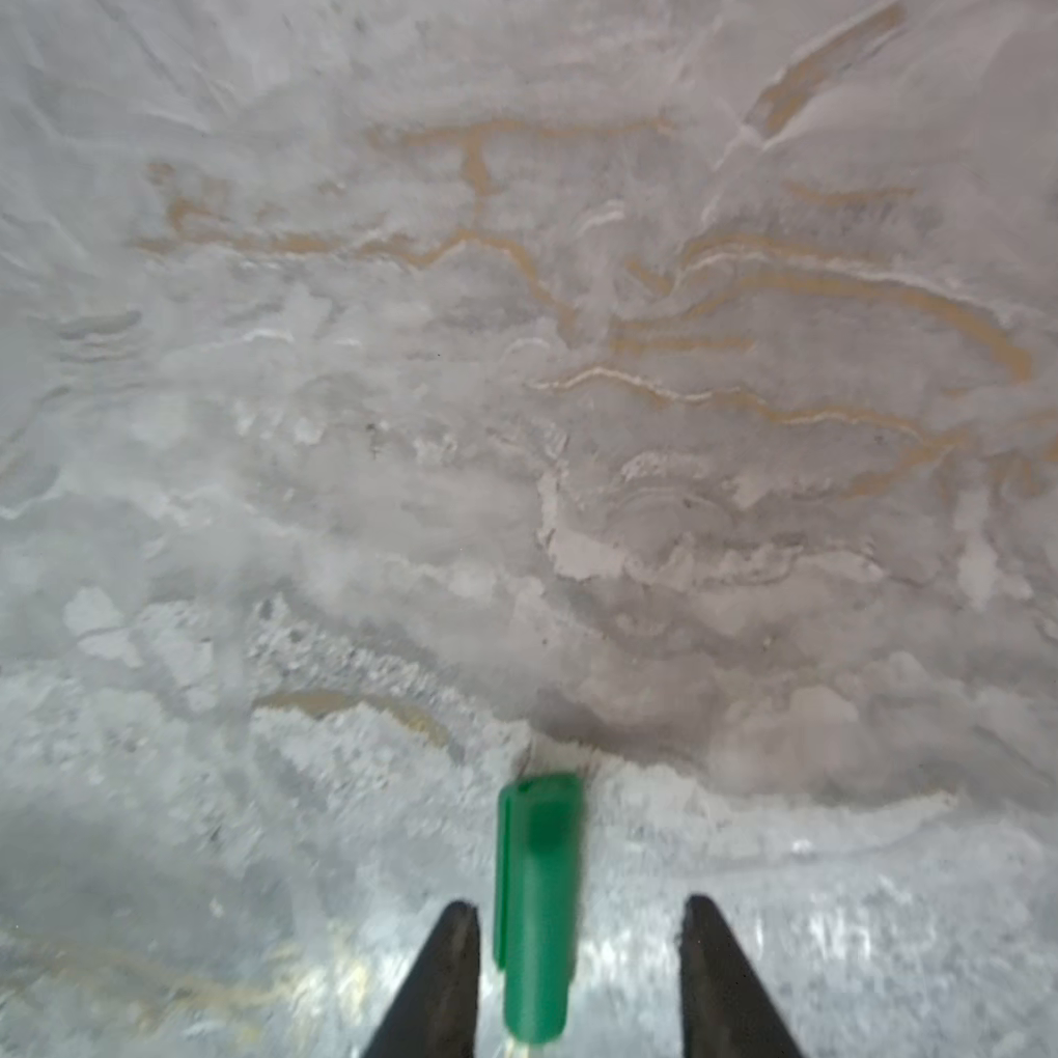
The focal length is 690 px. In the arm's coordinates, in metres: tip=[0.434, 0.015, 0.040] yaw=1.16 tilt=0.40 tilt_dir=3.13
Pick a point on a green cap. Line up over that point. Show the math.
Green cap: at (540, 901)
Going straight down, the gripper lands at: (613, 846)
Gap right in the picture ~ -0.010 m
Gap up in the picture ~ -0.004 m
Picture right, in the arm's axes = (cos(yaw), sin(yaw)) = (cos(1.16), sin(1.16)) = (0.399, 0.917)
Picture up, in the arm's axes = (-sin(yaw), cos(yaw)) = (-0.917, 0.399)
Move = gap right * picture right + gap up * picture up = -0.010 * (0.399, 0.917) + (-0.004) * (-0.917, 0.399) = (0.000, -0.011) m
New position = tip + move = (0.434, 0.015) + (0.000, -0.011) = (0.434, 0.004) m
Distance to move = sqrt(0.000**2 + (-0.011)**2) = 0.011 m
Lined up already (within 0.02 m)? 0.011 < 0.02, so yes
